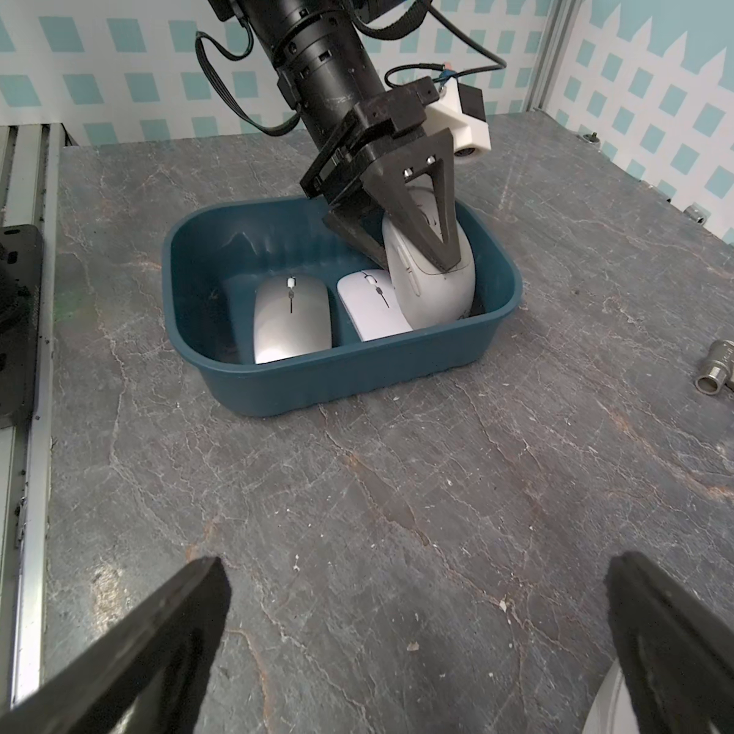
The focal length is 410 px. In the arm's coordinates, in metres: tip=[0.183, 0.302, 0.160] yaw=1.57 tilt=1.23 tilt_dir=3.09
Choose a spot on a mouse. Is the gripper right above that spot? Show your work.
Mouse: at (432, 295)
Where the gripper would land: (377, 686)
Error right in the image ≈ 0.021 m
Error up in the image ≈ 0.210 m
Image right, in the arm's axes = (cos(yaw), sin(yaw)) = (cos(1.57), sin(1.57)) = (0.001, 1.000)
Image up, in the arm's axes = (-sin(yaw), cos(yaw)) = (-1.000, 0.001)
Move = error right * image right + error up * image up = 0.021 * (0.001, 1.000) + 0.210 * (-1.000, 0.001) = (-0.210, 0.021) m
Target = tip + move = (0.183, 0.302) + (-0.210, 0.021) = (-0.027, 0.323) m
Distance to move = sqrt((-0.210)^2 + 0.021^2) = 0.211 m
Lined up (within 0.02 m)? 0.211 >= 0.02, so no
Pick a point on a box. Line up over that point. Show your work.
Box: at (347, 375)
Where the gripper would land: (377, 686)
Error right in the image ≈ -0.034 m
Error up in the image ≈ 0.151 m
Image right, in the arm's axes = (cos(yaw), sin(yaw)) = (cos(1.57), sin(1.57)) = (0.001, 1.000)
Image up, in the arm's axes = (-sin(yaw), cos(yaw)) = (-1.000, 0.001)
Move = error right * image right + error up * image up = -0.034 * (0.001, 1.000) + 0.151 * (-1.000, 0.001) = (-0.151, -0.034) m
Target = tip + move = (0.183, 0.302) + (-0.151, -0.034) = (0.032, 0.268) m
Distance to move = sqrt((-0.151)^2 + (-0.034)^2) = 0.155 m
Lined up already (within 0.02 m)? 0.155 >= 0.02, so no
